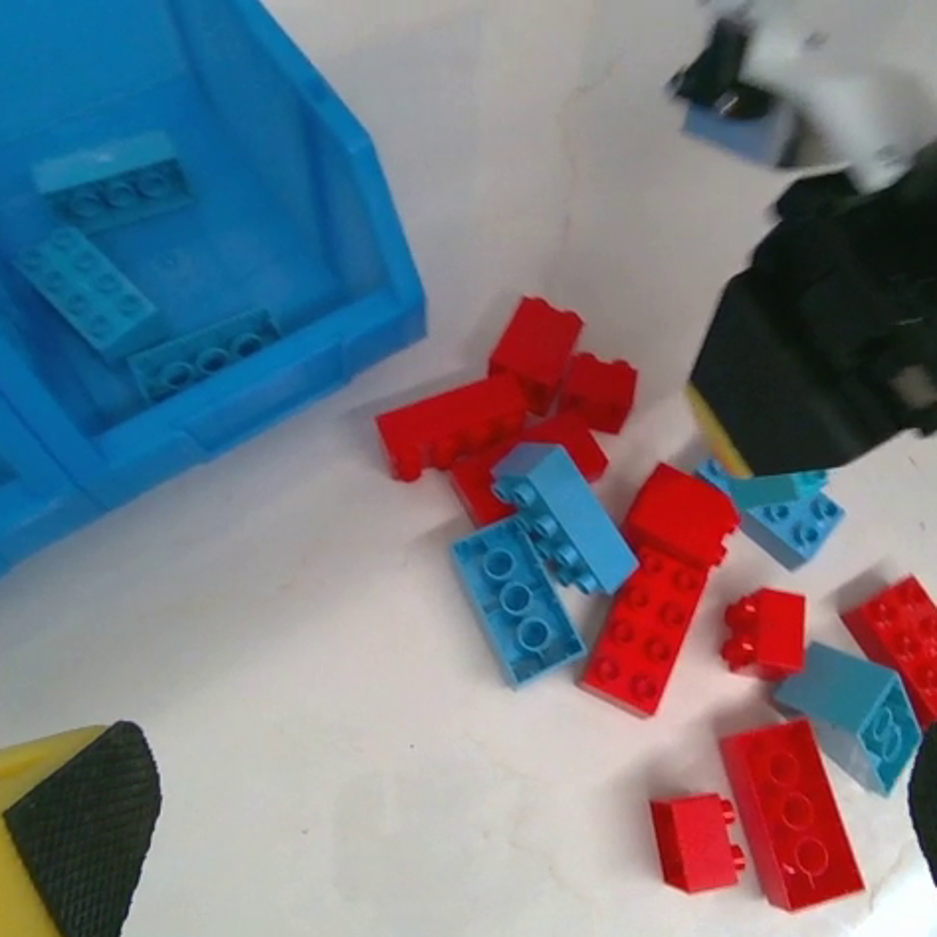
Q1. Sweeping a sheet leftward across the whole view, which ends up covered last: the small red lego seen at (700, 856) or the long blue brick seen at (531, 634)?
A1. the long blue brick

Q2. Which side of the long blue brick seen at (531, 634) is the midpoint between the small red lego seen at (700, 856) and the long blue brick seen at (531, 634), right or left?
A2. right

